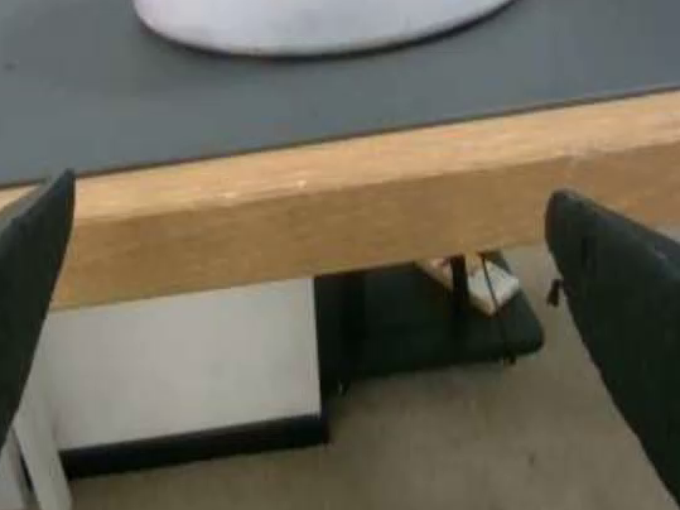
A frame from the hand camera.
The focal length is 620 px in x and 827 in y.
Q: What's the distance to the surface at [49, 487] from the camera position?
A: I'd say 40 in.
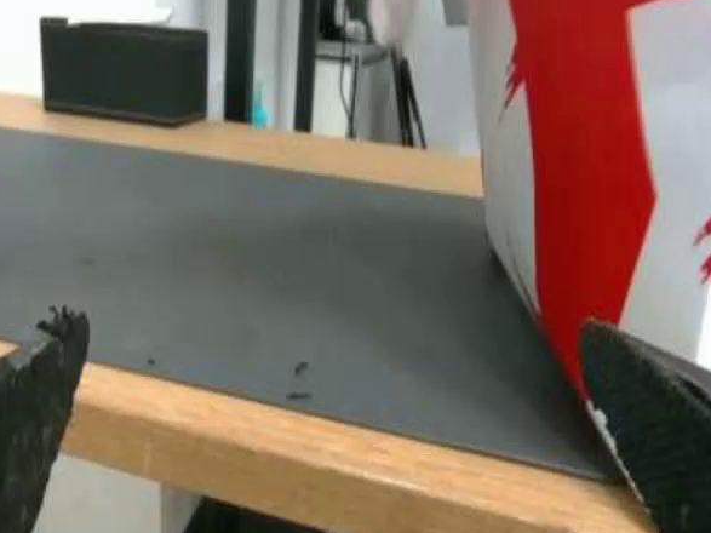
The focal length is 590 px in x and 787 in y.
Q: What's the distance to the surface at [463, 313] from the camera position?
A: I'd say 15 in.
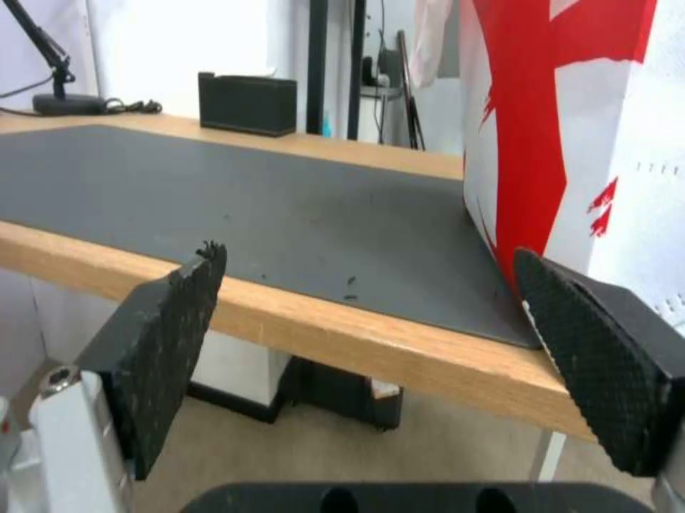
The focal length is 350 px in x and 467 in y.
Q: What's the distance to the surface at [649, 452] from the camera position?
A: I'd say 3 in.
